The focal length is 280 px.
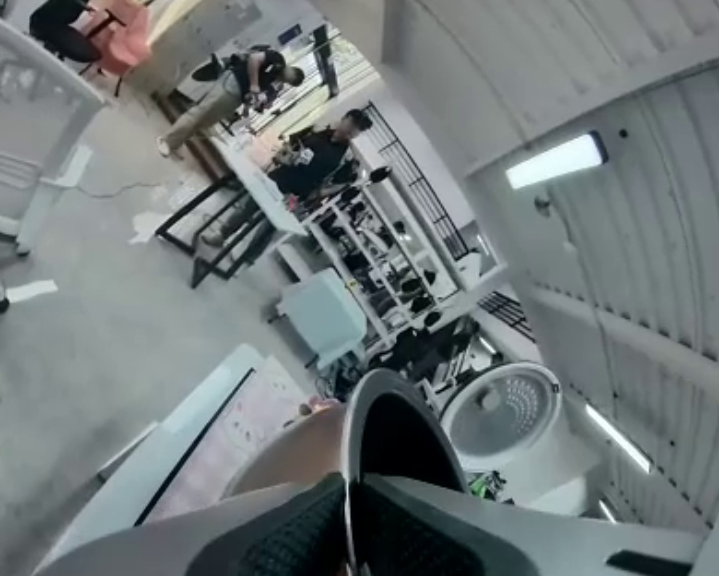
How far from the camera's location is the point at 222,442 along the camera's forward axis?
326 millimetres

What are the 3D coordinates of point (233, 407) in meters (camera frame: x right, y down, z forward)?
(-0.202, 0.184, 0.390)

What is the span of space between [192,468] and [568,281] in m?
3.798

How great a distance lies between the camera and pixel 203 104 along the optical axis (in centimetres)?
239.6

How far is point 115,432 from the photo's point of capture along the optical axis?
0.703 m

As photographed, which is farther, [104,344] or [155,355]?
[155,355]

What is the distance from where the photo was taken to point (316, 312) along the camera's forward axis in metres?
2.289

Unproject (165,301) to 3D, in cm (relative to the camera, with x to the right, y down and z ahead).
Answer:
(-108.3, 4.2, 137.3)

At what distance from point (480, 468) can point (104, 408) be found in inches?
47.95

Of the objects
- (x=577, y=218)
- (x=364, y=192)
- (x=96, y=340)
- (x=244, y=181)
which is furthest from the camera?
(x=364, y=192)

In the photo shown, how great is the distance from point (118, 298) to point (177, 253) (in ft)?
2.282

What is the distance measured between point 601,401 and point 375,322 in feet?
11.123

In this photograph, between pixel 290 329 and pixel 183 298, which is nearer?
pixel 183 298

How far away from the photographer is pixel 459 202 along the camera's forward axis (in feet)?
14.022

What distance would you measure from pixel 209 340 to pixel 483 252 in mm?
4163

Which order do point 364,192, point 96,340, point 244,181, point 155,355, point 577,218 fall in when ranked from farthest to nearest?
point 364,192 > point 577,218 > point 244,181 > point 155,355 > point 96,340

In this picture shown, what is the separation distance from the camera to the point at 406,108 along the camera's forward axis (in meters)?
3.503

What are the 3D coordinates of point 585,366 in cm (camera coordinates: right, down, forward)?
(308.8, 93.3, 313.8)

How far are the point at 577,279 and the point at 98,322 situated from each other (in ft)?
13.109

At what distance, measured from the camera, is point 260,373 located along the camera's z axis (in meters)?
0.512

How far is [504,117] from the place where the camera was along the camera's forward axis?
2.282 meters

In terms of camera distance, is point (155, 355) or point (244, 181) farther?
point (244, 181)

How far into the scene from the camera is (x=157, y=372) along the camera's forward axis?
105.7cm
